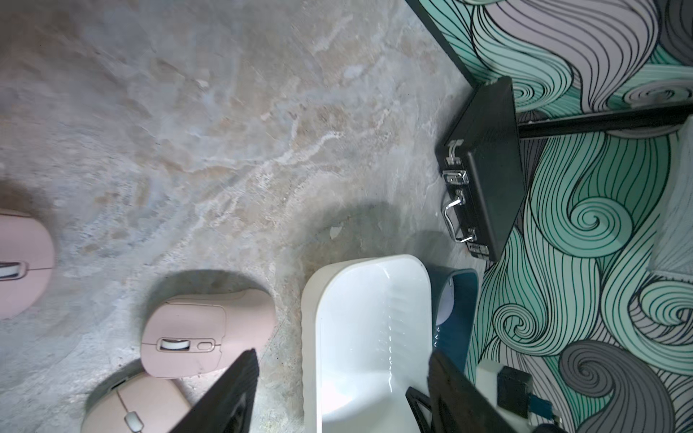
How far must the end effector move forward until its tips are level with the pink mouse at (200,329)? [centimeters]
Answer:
7.0 centimeters
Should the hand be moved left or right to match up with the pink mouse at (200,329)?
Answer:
left
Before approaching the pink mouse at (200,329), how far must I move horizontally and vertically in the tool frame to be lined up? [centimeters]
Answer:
left by 10.9 centimeters, down by 6.7 centimeters
